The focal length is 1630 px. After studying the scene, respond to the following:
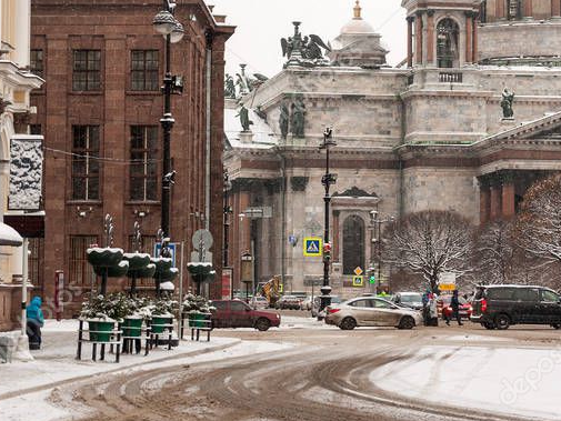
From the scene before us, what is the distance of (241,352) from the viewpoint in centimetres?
4057

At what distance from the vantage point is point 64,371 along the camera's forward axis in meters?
28.4

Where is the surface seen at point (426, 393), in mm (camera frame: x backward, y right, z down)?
(-25357, 2252, 2838)

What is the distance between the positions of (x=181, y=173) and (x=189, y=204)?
1.96m

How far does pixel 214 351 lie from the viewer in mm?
40679

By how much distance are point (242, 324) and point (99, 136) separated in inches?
549

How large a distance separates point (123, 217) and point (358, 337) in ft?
72.2

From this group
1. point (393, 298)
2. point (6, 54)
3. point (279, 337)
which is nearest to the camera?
point (6, 54)

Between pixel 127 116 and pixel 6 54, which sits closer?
pixel 6 54

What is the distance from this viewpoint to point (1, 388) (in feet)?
77.4

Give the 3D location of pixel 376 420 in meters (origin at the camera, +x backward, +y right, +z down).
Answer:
(-20.11, 1.17, 2.58)

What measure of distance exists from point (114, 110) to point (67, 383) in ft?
157

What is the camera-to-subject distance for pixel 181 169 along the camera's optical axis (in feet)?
246

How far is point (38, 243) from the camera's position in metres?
73.3

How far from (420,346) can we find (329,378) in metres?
16.2

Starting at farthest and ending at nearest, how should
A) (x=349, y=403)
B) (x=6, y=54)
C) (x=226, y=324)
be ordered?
(x=226, y=324) > (x=6, y=54) > (x=349, y=403)

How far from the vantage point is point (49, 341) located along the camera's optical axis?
4145 cm

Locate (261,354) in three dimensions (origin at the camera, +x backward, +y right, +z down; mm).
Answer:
(-39024, -455, 3455)

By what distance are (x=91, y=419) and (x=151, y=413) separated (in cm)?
111

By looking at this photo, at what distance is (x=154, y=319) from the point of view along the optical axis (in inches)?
1520

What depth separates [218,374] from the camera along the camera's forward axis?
96.4ft

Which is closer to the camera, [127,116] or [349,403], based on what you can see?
[349,403]

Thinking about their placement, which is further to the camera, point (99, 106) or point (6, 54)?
point (99, 106)
